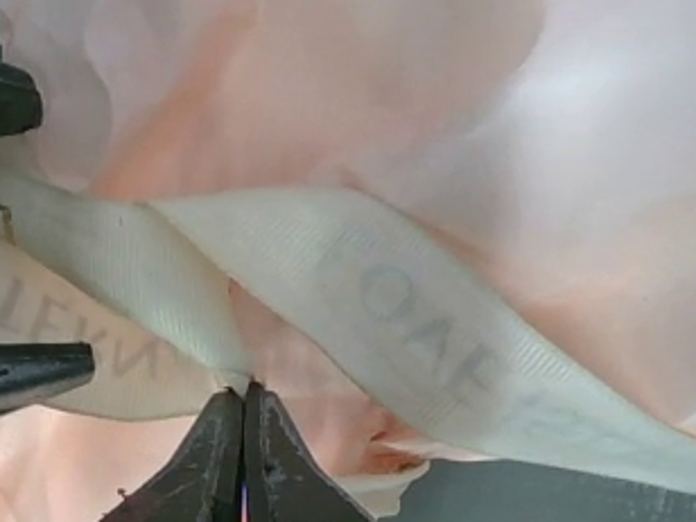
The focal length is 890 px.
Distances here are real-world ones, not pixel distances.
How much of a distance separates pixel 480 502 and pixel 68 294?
0.112 m

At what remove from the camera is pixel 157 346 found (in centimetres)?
14.5

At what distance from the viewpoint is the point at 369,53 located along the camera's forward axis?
0.471ft

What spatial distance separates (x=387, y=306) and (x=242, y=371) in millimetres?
27

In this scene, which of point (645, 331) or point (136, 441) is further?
point (136, 441)

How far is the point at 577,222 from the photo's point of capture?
0.132m

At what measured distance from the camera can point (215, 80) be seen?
149mm

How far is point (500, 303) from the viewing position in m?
0.130

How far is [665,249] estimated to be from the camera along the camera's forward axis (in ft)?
0.437

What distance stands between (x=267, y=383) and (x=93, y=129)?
0.170 feet

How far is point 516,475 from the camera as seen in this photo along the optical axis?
20.4 centimetres

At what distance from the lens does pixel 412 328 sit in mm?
133

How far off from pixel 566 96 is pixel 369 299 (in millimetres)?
41

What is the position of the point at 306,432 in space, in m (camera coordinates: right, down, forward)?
(-0.007, 0.030, 0.153)

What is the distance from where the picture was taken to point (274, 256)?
13.3 centimetres

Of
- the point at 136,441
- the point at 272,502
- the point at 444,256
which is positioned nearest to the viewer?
the point at 272,502

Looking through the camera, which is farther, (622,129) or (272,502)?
(622,129)

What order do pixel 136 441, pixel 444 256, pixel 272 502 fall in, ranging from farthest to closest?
pixel 136 441, pixel 444 256, pixel 272 502

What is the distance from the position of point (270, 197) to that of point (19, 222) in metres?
0.044

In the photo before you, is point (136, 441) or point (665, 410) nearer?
point (665, 410)

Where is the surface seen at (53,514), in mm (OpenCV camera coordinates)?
(-59, 51, 172)

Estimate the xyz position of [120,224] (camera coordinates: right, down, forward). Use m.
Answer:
(-0.036, -0.006, 0.136)

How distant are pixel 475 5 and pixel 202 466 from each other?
8.0 centimetres
